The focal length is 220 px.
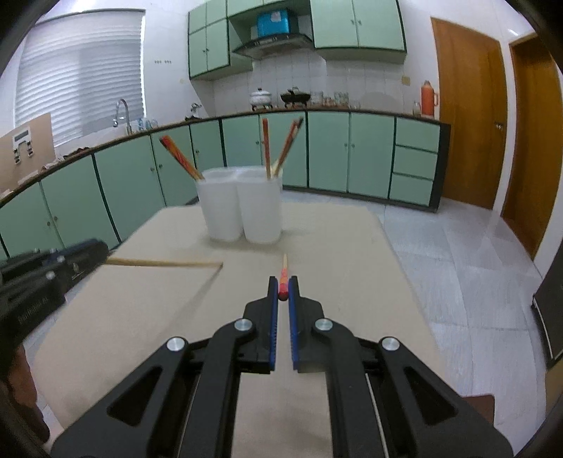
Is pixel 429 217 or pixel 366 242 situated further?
pixel 429 217

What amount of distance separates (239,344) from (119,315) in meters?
0.293

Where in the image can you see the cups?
(260,211)

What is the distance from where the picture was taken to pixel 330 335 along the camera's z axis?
2.64 inches

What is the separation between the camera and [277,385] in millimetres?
170

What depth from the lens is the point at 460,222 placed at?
1388mm

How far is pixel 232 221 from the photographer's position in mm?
386

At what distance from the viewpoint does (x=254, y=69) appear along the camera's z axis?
2021 millimetres

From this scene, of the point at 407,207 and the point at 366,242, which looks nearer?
the point at 366,242

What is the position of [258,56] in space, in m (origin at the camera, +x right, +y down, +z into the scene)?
(-0.271, -1.968, 1.852)

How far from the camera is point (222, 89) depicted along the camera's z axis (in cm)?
230.7

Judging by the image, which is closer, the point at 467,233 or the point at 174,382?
the point at 174,382

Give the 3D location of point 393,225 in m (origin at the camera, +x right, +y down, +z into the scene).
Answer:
(0.788, -0.037, 1.402)

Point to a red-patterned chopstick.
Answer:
[283,278]

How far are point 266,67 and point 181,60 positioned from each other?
41.03 inches

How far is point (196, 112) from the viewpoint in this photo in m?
2.179

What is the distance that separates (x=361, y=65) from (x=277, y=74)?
93.6cm

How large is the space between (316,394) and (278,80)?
260.3 centimetres

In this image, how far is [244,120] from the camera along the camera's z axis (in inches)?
73.65

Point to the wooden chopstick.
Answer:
(165,262)

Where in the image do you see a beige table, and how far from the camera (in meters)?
(140, 317), 0.236 meters
